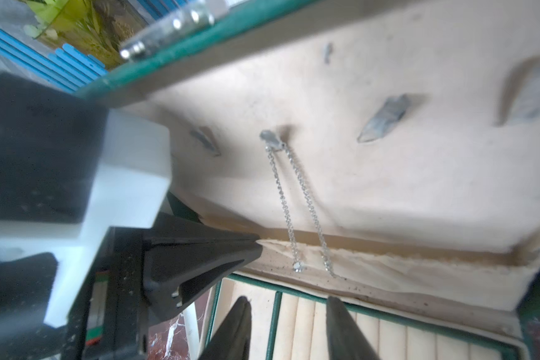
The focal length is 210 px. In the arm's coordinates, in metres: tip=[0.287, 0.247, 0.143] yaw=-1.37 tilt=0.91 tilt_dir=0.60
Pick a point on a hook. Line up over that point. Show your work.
Hook: at (270, 137)
Going straight down, the gripper lands at: (334, 290)
Error right in the picture ≈ 0.005 m (measured in the arm's xy plane; from this camera angle, the point appears left of the landing spot)
Error up in the picture ≈ 0.064 m
Picture right, in the arm's axes = (cos(yaw), sin(yaw)) = (cos(-1.37), sin(-1.37)) = (0.199, -0.980)
Picture up, in the arm's axes = (-sin(yaw), cos(yaw)) = (0.980, 0.199)
Move = error right · picture right + error up · picture up = 0.005 · (0.199, -0.980) + 0.064 · (0.980, 0.199) = (0.064, 0.008) m
Goal = tip + move = (0.287, 0.247) + (0.064, 0.008) = (0.351, 0.255) m
Distance to move = √(0.064² + 0.008²) = 0.064 m
Lined up before the move (within 0.02 m)? 0.064 ≥ 0.02, so no
